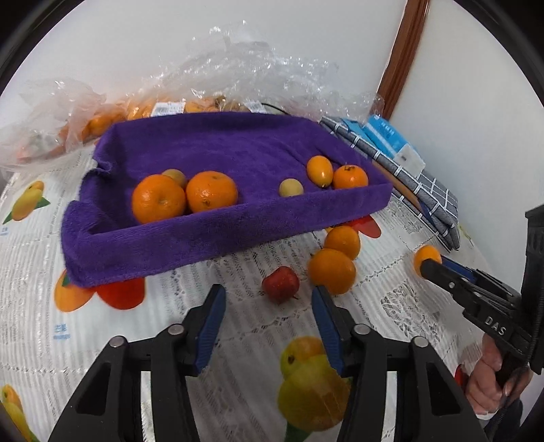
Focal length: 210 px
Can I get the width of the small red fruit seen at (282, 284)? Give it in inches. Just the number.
0.9
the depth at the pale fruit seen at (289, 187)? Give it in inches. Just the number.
7.5
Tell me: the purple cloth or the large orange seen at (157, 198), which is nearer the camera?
large orange
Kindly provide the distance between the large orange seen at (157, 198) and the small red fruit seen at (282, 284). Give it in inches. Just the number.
4.0
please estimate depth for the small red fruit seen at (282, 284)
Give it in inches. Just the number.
5.1
